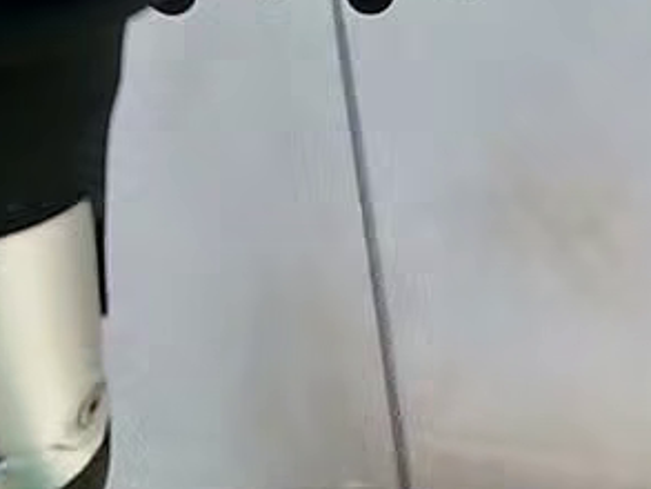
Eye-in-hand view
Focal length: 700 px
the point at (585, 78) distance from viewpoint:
48.0 centimeters.
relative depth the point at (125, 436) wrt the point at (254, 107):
10.9 centimeters.
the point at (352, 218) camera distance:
58.1 centimeters.
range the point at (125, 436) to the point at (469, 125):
47.6 centimeters.
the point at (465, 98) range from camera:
52.5 centimeters.
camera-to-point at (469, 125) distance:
52.4 centimeters.
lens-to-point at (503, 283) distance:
52.0 centimeters.
